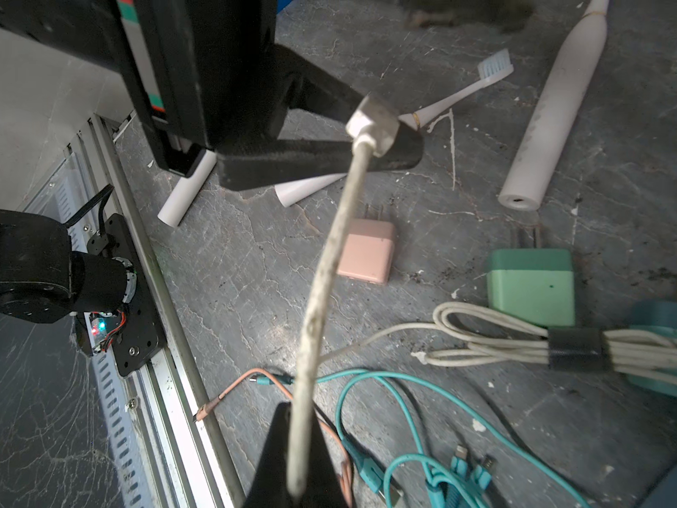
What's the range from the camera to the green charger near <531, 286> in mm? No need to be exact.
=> Roughly 196 mm.
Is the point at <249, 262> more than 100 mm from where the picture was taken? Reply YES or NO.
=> YES.
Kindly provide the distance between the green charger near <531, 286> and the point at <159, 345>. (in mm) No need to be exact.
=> Roughly 339 mm.
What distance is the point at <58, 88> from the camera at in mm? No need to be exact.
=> Roughly 384 mm.
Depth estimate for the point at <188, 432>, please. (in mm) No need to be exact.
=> Roughly 266 mm.
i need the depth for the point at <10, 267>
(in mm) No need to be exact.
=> Roughly 201 mm.
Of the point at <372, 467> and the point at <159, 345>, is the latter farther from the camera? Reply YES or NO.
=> YES.
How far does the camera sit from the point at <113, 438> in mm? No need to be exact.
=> Roughly 287 mm.
